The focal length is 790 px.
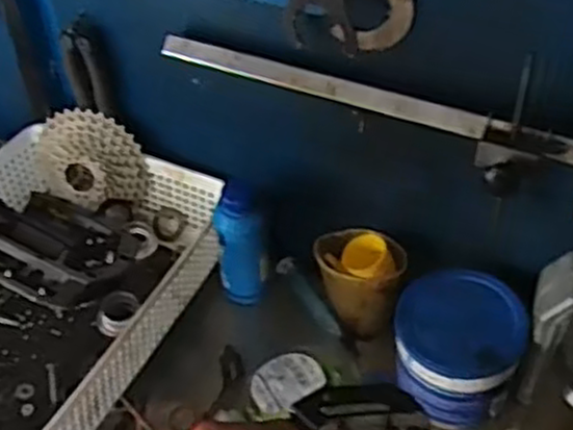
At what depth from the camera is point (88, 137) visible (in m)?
0.777

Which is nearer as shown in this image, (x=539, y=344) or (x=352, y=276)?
(x=539, y=344)

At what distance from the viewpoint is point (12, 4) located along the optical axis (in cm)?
74.1

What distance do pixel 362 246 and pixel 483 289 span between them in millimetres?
108

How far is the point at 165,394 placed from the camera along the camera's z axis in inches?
29.01

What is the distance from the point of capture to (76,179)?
796 mm

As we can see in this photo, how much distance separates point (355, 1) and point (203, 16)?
0.148 m

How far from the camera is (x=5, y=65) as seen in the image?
83.1 centimetres

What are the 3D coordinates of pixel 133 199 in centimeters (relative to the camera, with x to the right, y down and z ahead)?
(-15.7, -1.6, 80.7)

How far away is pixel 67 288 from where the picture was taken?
47.3 centimetres

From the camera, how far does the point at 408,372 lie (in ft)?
2.129

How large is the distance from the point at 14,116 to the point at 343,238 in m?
0.401

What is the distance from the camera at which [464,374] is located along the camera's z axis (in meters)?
0.627

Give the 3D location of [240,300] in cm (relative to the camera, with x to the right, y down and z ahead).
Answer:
(-4.7, 8.5, 80.0)

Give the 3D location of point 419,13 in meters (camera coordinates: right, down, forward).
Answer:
(0.095, -0.145, 0.565)

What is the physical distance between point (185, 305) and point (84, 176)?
0.565ft

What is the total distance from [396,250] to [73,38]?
354mm

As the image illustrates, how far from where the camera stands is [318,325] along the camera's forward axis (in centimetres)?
75.9

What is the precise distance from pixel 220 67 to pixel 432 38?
6.88 inches
